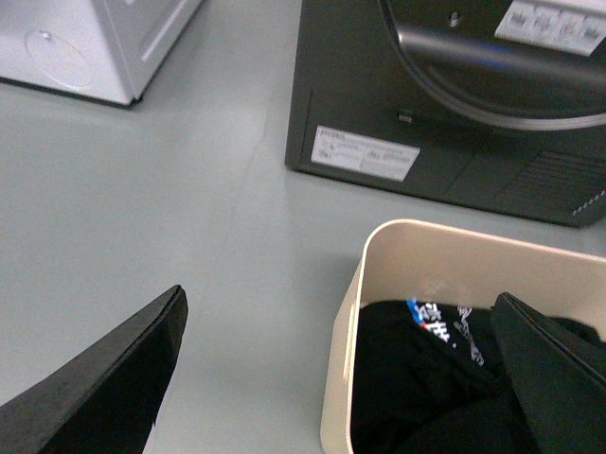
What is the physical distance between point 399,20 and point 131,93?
19.92 inches

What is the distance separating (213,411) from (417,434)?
250 mm

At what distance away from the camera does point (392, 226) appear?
0.390 metres

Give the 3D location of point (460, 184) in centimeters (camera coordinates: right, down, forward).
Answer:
(27.6, -8.4, 65.8)

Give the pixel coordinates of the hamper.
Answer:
(342, 377)

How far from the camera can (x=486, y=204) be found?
69.3cm

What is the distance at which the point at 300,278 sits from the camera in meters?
0.597

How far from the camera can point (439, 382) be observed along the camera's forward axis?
1.597ft

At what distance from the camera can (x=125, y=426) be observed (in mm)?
74

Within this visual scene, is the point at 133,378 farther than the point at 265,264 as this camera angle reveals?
No

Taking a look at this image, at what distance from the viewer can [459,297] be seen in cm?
52.9

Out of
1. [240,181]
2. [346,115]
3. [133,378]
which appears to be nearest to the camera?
[133,378]

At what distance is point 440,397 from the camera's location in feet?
1.564

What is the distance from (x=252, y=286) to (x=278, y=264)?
0.057m

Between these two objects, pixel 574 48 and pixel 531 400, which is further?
pixel 574 48

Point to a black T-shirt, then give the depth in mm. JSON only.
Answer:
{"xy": [417, 377], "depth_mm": 495}

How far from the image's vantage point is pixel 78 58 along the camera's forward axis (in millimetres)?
636

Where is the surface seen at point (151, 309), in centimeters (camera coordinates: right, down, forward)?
(-3.4, 1.7, 8.5)

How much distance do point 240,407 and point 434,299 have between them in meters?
0.306
